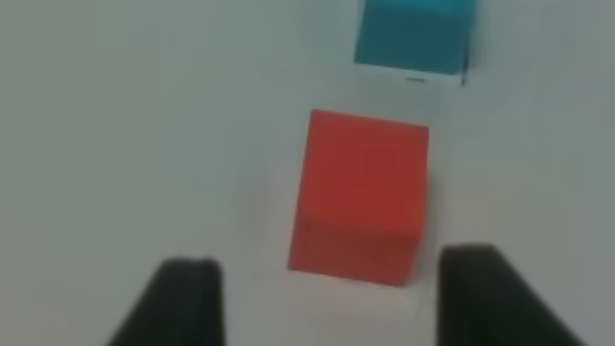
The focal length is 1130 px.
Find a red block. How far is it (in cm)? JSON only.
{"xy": [360, 215], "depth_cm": 34.2}
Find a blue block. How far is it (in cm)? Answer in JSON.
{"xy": [418, 14], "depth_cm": 40.0}
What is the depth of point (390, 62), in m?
0.42
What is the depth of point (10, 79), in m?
0.41
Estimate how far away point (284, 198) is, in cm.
38.5
